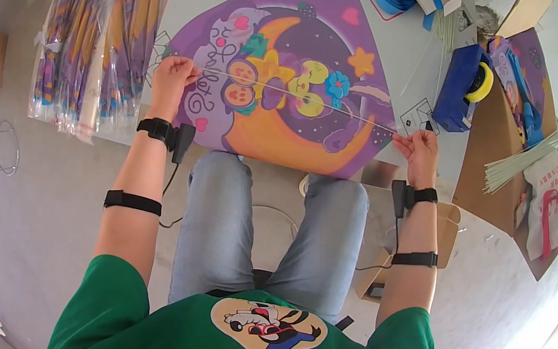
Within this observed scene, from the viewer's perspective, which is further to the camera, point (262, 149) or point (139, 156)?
point (262, 149)

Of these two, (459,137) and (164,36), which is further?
(459,137)

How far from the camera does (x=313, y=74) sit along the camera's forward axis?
469mm

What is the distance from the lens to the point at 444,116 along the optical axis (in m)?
0.45

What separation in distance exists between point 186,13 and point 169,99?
21.3cm

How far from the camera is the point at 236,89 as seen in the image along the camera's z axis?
0.47 m

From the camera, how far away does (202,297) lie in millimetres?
346

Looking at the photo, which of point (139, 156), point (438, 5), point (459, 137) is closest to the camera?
point (139, 156)

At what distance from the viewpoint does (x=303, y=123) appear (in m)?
0.49

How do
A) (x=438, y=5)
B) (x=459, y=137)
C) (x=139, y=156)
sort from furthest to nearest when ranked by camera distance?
(x=459, y=137) → (x=438, y=5) → (x=139, y=156)

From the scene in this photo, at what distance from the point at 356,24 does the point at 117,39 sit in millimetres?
807

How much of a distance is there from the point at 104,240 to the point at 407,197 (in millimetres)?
497

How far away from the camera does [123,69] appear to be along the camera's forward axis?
713mm

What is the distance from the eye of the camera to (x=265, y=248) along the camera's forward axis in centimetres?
105.0

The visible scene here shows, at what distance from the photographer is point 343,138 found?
1.634 feet

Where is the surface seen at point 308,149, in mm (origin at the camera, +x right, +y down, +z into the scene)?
(58, -49, 497)

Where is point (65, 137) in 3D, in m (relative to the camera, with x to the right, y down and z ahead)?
(-0.976, -0.148, 0.845)

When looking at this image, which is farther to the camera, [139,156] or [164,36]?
[164,36]

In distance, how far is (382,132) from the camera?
0.50 meters

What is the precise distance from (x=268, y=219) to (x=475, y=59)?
892 mm

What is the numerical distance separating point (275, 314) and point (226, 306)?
6.8 centimetres

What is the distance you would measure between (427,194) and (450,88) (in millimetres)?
247

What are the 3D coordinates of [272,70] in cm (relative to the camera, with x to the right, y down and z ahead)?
(-0.9, -20.2, 46.2)
